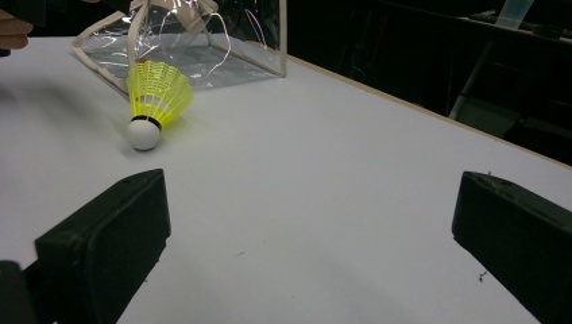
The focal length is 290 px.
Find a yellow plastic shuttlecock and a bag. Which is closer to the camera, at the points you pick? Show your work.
Yellow plastic shuttlecock: pixel (159, 88), depth ≈ 27.5 cm
Bag: pixel (219, 39), depth ≈ 49.5 cm
Compare the depths: 27.5 < 49.5
Closer: yellow plastic shuttlecock
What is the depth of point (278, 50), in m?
0.48
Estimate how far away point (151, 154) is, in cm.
25.8
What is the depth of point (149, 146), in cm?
25.9
